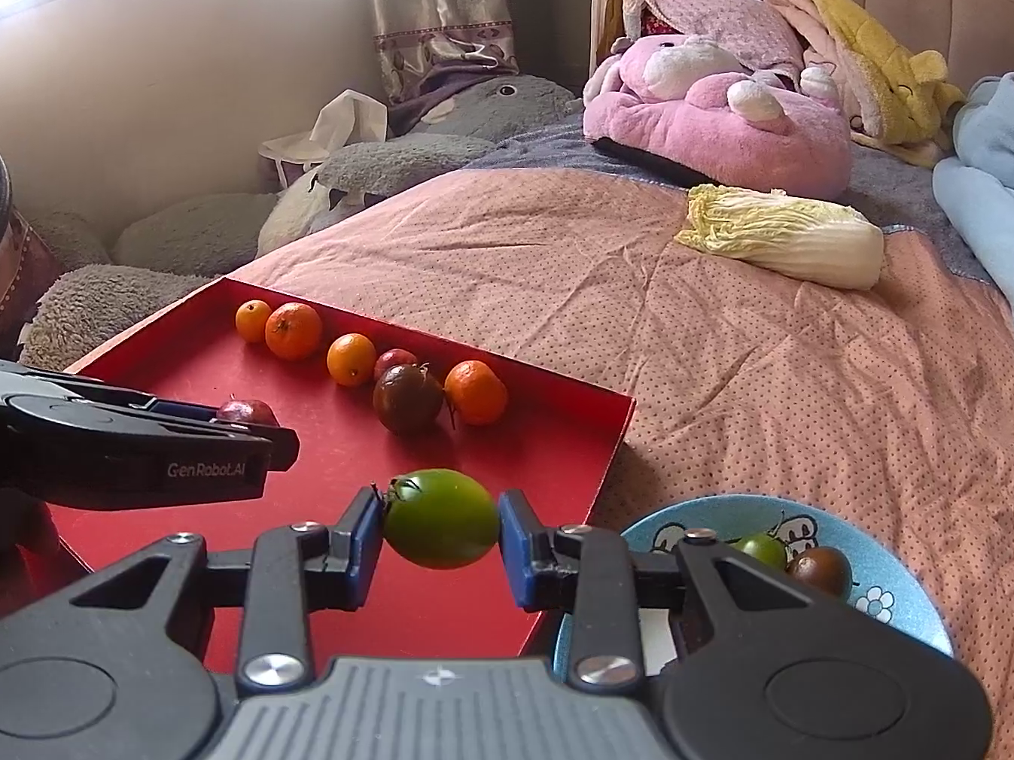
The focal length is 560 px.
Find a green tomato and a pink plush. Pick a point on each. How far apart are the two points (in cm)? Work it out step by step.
Green tomato: pixel (440, 518), depth ≈ 13.1 cm
Pink plush: pixel (674, 98), depth ≈ 61.1 cm
Gap in the image plane ≈ 48.3 cm
Depth gap = 61.1 - 13.1 = 48.0 cm
Total distance = √(gap in the image plane² + depth gap²) = √(48.3² + 48.0²) = 68.1 cm
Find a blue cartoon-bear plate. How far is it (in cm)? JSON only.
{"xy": [887, 594], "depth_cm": 20.2}
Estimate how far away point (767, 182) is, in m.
0.51
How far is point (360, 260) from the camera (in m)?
0.51
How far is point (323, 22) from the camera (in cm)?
134.3
